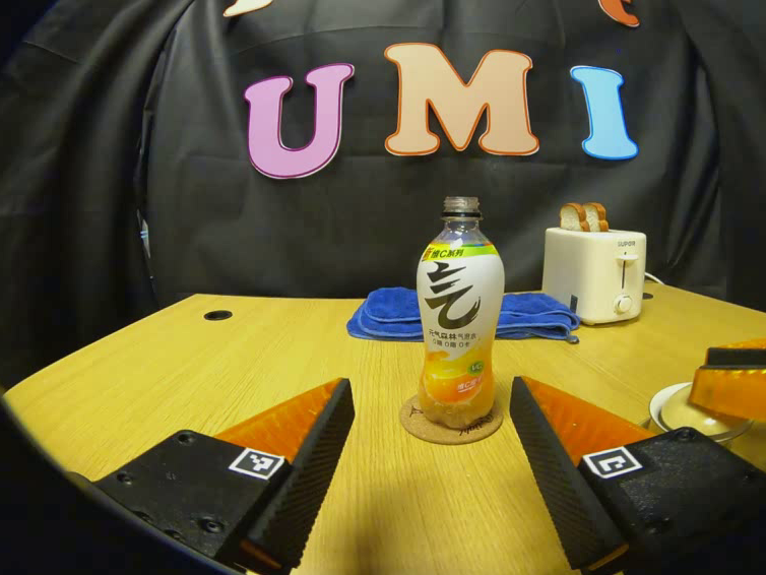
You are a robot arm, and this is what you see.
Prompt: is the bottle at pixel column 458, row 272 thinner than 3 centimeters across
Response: no

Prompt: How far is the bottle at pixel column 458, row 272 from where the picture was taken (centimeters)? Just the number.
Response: 20.0

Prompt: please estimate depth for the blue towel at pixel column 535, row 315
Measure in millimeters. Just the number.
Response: 454

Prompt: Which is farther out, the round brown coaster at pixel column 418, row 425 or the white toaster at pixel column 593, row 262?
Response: white toaster

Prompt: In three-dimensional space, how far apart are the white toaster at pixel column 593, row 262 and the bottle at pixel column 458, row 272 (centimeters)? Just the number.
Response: 33.7

